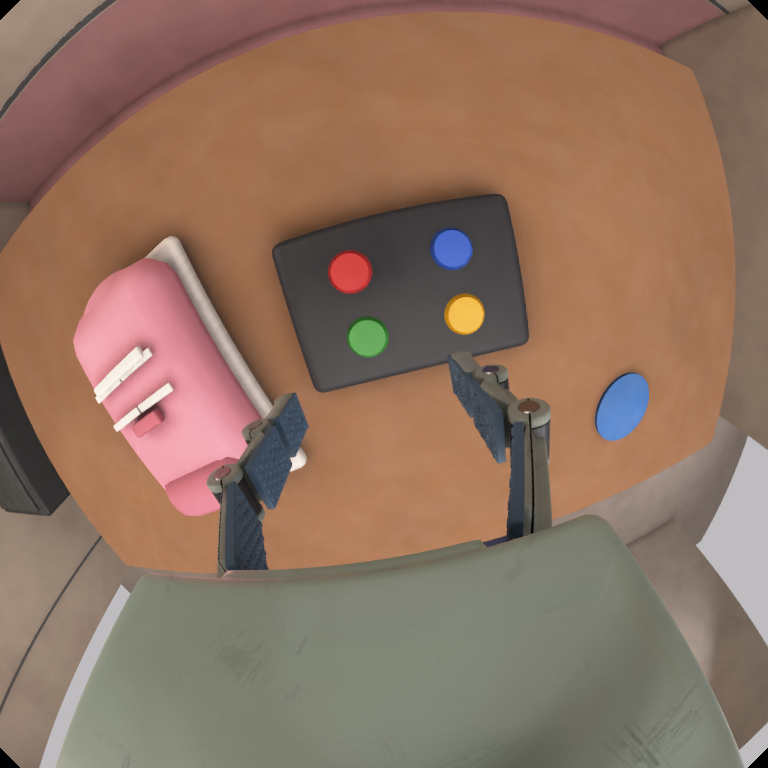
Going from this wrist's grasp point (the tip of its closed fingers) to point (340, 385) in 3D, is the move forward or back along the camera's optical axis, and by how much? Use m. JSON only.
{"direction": "forward", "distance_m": 0.130}

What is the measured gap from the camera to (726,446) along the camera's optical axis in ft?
4.79

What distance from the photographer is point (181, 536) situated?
1.377 feet

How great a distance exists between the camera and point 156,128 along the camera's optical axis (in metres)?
0.20

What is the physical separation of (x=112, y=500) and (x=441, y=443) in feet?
1.87

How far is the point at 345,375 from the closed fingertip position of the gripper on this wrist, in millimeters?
130

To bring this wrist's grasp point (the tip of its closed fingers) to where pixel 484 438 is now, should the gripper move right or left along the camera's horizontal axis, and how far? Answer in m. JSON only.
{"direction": "right", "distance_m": 0.048}

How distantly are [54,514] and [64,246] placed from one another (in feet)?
4.59

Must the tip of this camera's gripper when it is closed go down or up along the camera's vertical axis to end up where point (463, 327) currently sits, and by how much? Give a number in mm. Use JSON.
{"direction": "up", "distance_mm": 62}

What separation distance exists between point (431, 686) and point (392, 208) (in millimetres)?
306

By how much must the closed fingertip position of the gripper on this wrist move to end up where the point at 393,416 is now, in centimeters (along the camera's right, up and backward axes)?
(1.5, -2.4, -16.9)

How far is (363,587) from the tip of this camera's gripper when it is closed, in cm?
13.1

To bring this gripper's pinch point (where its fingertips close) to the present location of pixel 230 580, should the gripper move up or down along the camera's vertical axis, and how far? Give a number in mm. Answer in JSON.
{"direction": "down", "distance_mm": 24}

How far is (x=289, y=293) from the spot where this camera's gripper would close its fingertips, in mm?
153

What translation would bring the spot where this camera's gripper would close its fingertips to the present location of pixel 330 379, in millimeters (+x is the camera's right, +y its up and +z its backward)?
(-45, 15, -126)

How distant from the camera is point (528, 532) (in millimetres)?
66

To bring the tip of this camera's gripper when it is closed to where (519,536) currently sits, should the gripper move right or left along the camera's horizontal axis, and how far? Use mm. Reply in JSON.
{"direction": "right", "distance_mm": 38}

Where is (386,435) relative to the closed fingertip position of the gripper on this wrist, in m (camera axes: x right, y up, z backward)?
(0.008, -0.046, -0.178)

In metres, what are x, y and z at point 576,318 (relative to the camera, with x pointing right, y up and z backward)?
(0.212, 0.072, -0.302)

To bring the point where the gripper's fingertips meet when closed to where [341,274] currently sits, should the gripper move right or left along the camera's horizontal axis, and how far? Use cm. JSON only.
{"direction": "left", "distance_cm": 3.1}
